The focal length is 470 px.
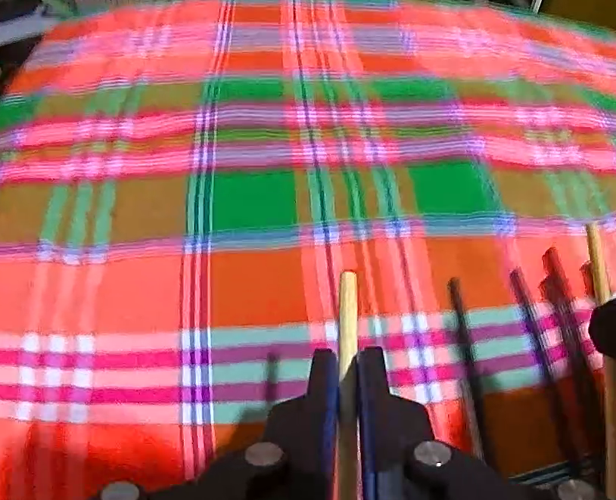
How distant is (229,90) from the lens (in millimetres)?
306

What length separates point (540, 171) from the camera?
0.275m

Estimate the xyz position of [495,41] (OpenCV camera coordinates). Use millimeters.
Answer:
(178, -202, 392)

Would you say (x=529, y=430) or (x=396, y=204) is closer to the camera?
(x=529, y=430)

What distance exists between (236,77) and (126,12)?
18.4 centimetres

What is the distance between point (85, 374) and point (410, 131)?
23.1cm

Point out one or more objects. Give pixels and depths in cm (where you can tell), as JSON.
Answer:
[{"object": "pale wooden chopstick", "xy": [346, 318]}, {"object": "plaid tablecloth", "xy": [275, 214], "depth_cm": 24.0}]

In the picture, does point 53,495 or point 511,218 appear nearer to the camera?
point 53,495

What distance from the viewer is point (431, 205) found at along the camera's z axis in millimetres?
248

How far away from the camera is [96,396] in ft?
0.597

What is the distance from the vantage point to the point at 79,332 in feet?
0.650

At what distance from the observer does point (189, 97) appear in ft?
0.987

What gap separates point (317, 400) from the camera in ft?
0.322

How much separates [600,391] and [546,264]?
0.078 meters

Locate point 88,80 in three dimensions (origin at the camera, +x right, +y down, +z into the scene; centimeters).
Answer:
(-17.4, -13.0, 31.9)

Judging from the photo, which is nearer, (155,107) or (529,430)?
(529,430)

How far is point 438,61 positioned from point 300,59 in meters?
0.116

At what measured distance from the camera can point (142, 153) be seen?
0.264 metres
